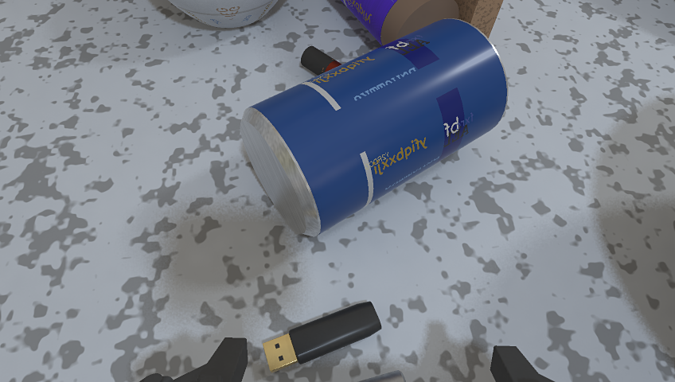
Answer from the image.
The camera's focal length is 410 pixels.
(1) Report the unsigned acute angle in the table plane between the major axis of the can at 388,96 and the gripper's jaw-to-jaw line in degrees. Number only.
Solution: 37
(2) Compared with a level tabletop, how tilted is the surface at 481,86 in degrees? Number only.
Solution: 46
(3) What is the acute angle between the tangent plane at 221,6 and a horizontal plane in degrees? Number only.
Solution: 67
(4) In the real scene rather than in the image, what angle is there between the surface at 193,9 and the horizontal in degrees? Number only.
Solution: 63
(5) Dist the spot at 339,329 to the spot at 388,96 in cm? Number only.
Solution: 10
